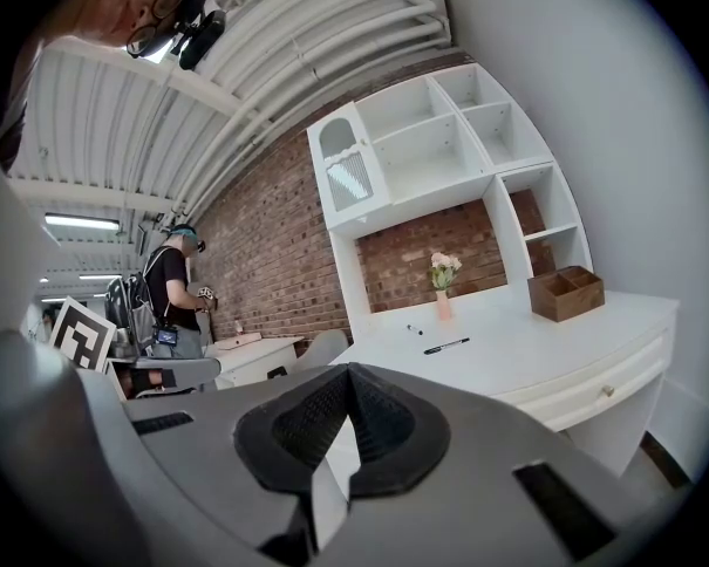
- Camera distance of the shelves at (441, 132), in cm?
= 61.3
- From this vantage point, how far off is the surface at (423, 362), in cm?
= 42.4
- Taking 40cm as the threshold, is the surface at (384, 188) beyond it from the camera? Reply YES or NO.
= YES.
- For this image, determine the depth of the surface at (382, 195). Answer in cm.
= 63.7
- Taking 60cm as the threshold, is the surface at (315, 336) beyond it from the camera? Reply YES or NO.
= YES.
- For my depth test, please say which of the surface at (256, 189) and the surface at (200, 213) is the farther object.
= surface at (200, 213)
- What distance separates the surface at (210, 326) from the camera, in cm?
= 187.4
